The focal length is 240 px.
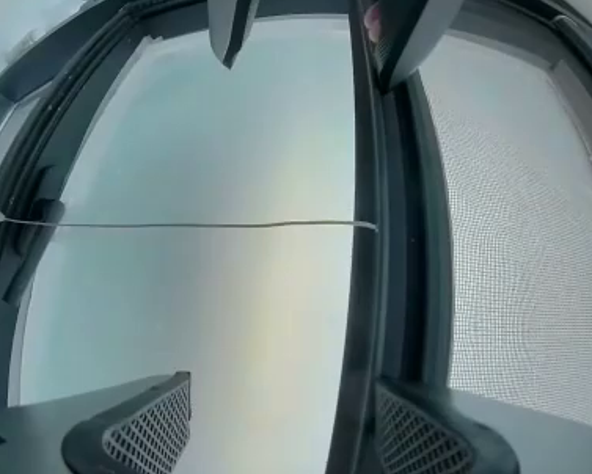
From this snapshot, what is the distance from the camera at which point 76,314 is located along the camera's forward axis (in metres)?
0.180

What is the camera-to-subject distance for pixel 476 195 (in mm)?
197

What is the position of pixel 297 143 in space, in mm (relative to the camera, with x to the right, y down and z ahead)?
(2, -92, 227)

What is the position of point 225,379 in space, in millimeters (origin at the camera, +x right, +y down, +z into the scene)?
(-53, 108, 156)

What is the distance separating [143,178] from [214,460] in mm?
284

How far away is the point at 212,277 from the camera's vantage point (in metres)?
0.186

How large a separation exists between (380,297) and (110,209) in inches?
11.00

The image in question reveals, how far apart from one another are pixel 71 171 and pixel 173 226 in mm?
223

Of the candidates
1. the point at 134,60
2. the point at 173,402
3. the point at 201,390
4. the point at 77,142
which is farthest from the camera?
the point at 134,60

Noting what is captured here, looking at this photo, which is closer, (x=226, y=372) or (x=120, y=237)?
(x=226, y=372)

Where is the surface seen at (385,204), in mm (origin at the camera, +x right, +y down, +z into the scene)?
(39, -14, 102)

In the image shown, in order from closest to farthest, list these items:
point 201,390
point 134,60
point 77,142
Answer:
point 201,390 < point 77,142 < point 134,60

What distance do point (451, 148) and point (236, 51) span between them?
0.707 feet

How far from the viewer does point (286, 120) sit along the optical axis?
0.786 feet

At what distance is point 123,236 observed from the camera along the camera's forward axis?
8.16 inches

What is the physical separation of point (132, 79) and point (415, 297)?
0.485 m

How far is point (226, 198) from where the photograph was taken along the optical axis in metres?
0.211

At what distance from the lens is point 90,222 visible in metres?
0.218

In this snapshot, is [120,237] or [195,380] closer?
[195,380]

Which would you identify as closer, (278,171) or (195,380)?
(195,380)

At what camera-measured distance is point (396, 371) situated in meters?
0.079

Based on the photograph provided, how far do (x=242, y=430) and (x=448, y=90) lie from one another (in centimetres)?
41.4

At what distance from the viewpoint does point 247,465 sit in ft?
0.426
